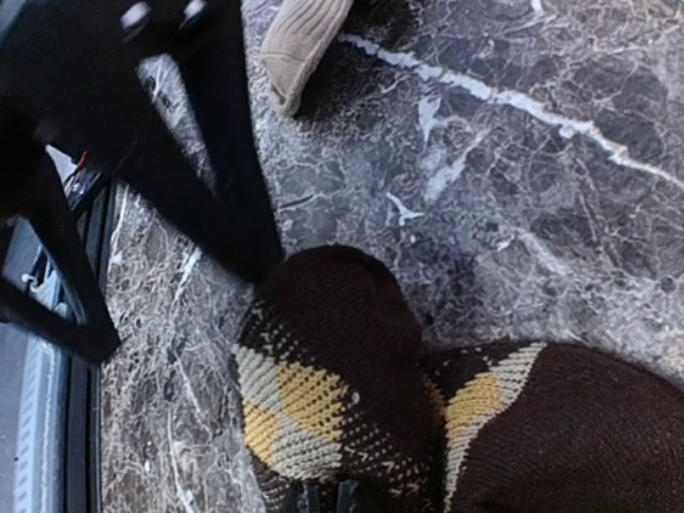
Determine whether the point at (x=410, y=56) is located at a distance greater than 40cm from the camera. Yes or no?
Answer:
no
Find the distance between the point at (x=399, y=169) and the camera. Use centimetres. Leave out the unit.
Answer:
15
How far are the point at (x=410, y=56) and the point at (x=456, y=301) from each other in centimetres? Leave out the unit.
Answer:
10
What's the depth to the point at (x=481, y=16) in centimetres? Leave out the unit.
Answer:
16
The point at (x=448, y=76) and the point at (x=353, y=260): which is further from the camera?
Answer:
point at (x=448, y=76)
